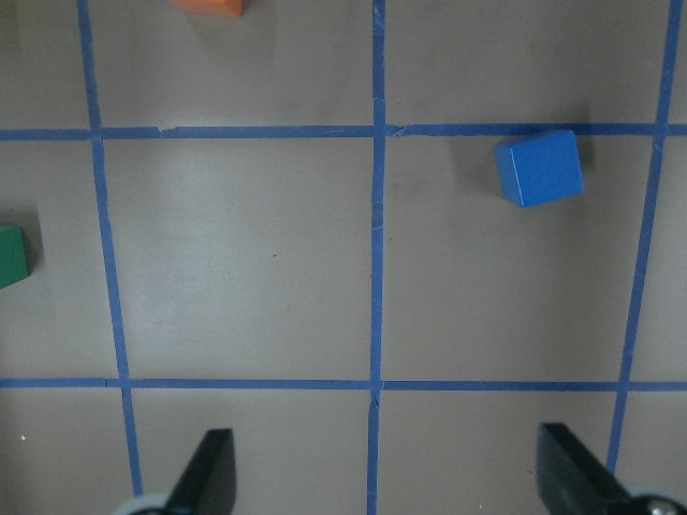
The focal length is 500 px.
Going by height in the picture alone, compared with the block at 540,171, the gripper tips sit lower.
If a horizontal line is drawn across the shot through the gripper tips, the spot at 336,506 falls below it.
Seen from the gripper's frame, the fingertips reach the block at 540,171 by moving 13.5 cm to the right, 10.2 cm up and 23.4 cm forward.
